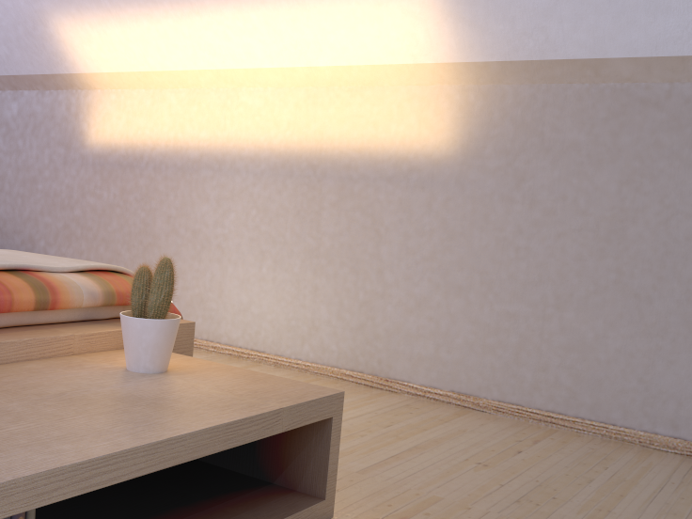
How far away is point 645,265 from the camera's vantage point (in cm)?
294

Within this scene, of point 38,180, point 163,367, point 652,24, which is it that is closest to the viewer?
point 163,367

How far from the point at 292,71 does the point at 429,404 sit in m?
1.52

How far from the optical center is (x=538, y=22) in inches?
116

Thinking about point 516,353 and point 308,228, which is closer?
point 516,353

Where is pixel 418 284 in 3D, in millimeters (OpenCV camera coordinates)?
(291, 101, 3369)

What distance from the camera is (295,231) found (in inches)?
145

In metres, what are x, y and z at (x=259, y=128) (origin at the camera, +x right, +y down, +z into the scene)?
(-0.39, -0.59, 3.77)

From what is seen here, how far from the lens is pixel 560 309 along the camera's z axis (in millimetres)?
3082

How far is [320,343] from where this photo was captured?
11.8 feet

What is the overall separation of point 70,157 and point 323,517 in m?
3.11

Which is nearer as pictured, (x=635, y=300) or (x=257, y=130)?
(x=635, y=300)

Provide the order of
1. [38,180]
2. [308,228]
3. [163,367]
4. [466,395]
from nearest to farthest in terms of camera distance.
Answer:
[163,367] → [466,395] → [308,228] → [38,180]

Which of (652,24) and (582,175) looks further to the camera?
(582,175)

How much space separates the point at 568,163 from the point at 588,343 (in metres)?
0.65

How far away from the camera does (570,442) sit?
2.88m

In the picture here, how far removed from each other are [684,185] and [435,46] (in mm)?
1022

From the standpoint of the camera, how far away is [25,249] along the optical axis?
15.1 ft

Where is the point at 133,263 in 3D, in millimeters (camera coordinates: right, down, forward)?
(-1082, 21, 4178)

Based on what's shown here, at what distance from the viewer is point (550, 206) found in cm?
310

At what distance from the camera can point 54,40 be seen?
418cm

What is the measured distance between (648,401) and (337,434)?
1.47 m

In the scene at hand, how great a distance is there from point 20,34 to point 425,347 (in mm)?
2672
